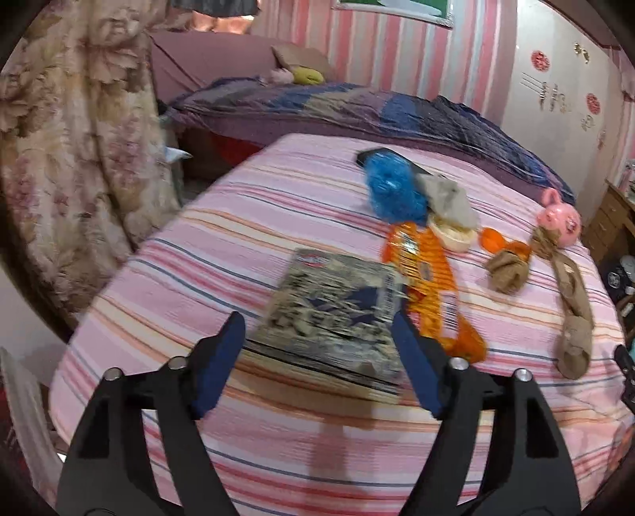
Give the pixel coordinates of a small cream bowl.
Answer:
(455,237)

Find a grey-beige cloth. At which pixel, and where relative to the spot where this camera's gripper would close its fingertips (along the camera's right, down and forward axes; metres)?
(447, 198), offset (0.157, -0.100, 0.130)

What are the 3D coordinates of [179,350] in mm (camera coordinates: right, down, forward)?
(-94, 67, 139)

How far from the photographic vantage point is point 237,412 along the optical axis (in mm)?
117

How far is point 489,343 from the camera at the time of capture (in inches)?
6.22

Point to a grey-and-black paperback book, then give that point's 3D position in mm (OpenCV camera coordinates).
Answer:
(330,317), at (8, 38, 142)

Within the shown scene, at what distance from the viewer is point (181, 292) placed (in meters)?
0.17

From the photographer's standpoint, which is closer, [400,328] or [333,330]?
[400,328]

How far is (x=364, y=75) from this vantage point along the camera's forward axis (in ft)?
7.11

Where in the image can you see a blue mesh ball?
(393,195)

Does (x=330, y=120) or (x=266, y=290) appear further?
(x=330, y=120)

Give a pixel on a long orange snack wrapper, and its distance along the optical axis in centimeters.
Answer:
(431, 285), 17.6 centimeters

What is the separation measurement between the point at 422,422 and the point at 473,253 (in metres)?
0.20

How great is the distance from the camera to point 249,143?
3.291 ft

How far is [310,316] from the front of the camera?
142 mm

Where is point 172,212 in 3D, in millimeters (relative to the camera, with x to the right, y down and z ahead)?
(-292, -82, 432)

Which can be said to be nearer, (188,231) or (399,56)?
(188,231)

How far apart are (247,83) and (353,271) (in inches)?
63.25

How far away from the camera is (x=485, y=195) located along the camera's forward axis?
13.45 inches

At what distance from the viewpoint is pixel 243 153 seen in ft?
3.44

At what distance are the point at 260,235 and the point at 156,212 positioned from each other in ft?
0.94

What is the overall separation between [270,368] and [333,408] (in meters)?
0.05
